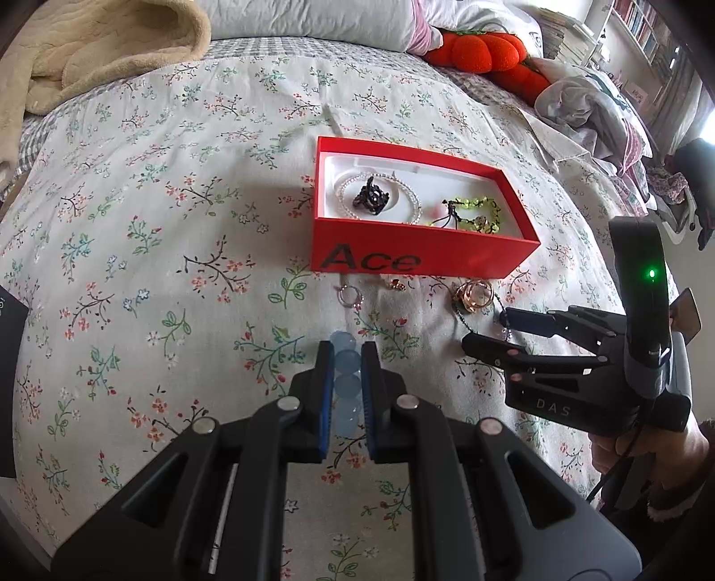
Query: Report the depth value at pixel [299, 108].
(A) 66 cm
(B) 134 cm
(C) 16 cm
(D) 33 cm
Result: (D)
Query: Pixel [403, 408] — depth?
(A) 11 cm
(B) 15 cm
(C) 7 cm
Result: (C)
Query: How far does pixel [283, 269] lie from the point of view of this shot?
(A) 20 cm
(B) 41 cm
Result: (A)
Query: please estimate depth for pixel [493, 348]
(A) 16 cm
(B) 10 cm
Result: (A)
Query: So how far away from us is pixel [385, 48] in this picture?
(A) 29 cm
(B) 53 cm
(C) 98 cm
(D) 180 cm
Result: (B)
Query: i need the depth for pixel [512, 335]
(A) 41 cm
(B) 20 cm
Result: (B)
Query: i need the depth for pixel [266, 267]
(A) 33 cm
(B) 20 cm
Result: (B)
